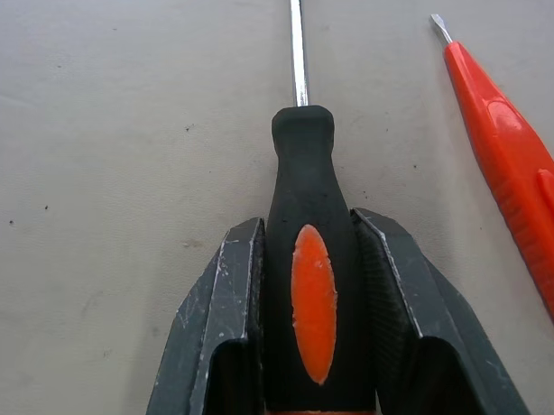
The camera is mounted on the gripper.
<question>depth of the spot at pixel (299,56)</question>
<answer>approximately 12.8 cm</answer>
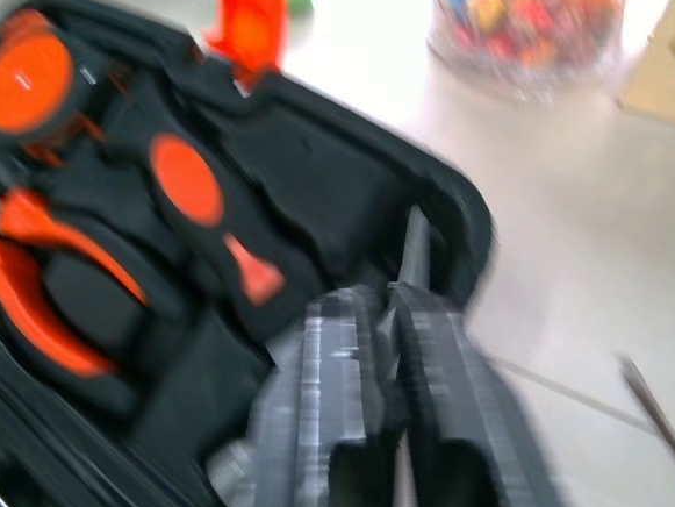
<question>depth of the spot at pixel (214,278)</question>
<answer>approximately 15.5 cm</answer>
